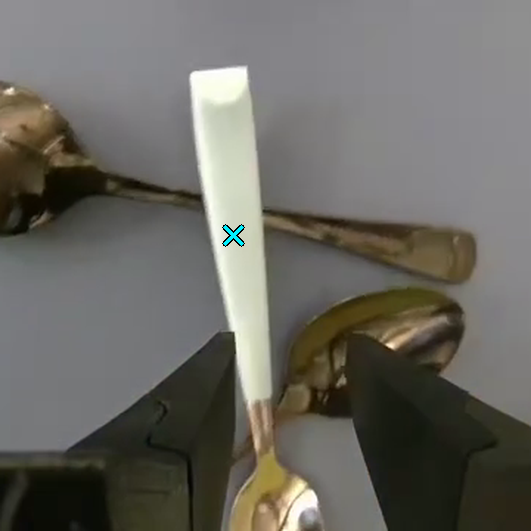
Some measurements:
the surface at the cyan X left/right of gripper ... left
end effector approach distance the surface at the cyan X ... 20 millimetres
